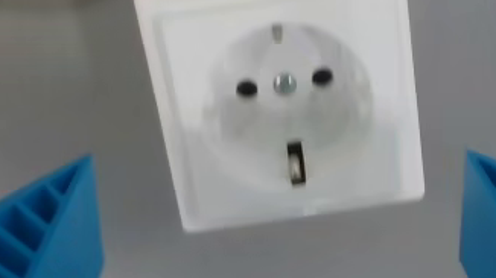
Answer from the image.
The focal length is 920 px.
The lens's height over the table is 249mm.
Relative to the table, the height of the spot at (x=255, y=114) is 34mm.
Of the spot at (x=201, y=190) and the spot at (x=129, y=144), the spot at (x=201, y=190) is higher.
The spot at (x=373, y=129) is 50mm above the table.
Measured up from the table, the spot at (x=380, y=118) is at 50mm.
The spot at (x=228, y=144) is 44mm above the table.
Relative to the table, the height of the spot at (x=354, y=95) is 43mm.
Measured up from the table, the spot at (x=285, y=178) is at 47mm.
